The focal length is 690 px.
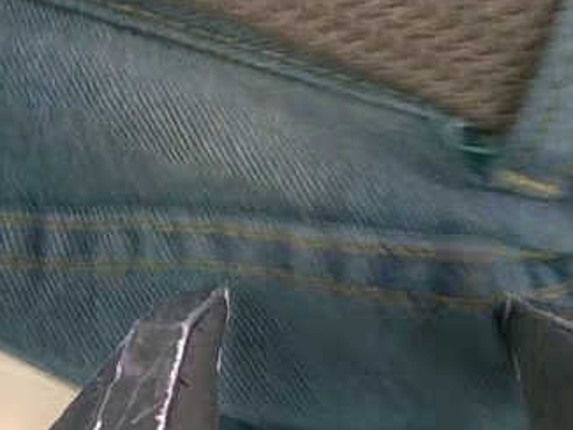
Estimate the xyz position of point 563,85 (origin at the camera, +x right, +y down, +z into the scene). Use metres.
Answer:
(0.040, -0.019, 0.098)

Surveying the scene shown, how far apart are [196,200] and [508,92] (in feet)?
0.160

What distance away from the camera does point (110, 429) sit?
0.214ft

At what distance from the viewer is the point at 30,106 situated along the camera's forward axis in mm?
98

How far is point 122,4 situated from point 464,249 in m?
0.066

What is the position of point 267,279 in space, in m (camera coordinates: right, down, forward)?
(-0.003, 0.010, 0.104)

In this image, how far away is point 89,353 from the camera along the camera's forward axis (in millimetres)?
106

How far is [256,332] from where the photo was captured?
0.106 m

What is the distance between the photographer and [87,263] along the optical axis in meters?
0.104

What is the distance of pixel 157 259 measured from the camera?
0.341 ft

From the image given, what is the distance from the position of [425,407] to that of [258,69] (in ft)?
0.192

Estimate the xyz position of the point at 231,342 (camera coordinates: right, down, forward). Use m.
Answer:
(-0.008, 0.019, 0.106)

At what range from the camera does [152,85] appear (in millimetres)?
105

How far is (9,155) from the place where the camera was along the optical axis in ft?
0.333

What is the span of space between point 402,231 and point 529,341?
24 millimetres

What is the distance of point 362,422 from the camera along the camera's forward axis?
0.357 feet

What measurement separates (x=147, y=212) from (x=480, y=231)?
50mm
